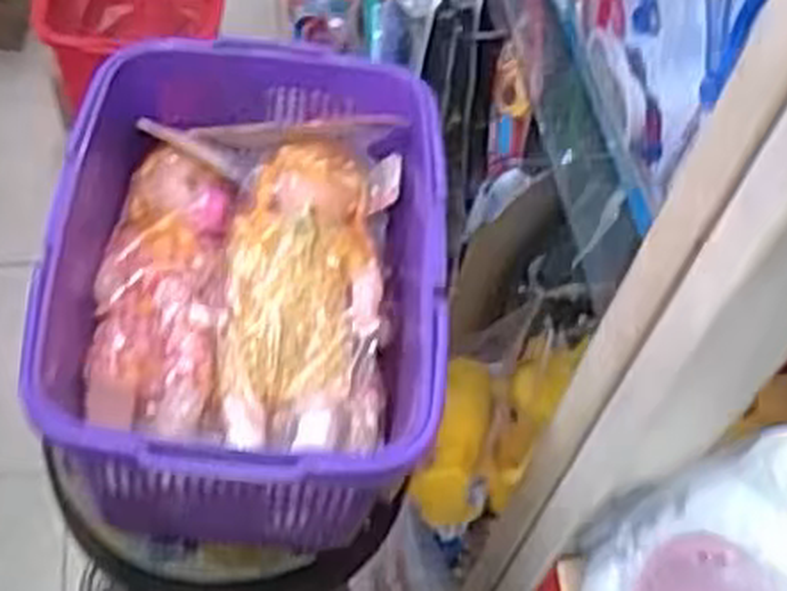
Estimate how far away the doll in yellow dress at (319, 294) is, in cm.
88.5
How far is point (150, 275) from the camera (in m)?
0.854
